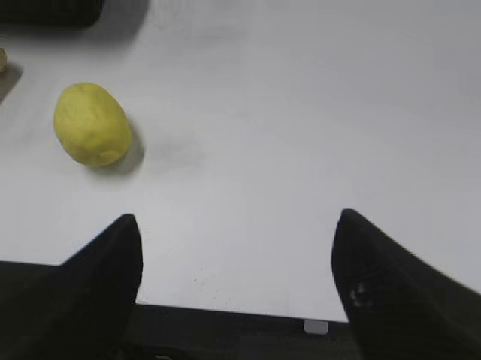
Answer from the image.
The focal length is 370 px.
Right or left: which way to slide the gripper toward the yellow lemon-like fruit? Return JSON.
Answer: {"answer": "left"}
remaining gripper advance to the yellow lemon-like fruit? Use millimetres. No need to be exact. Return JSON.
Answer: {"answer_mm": 204}
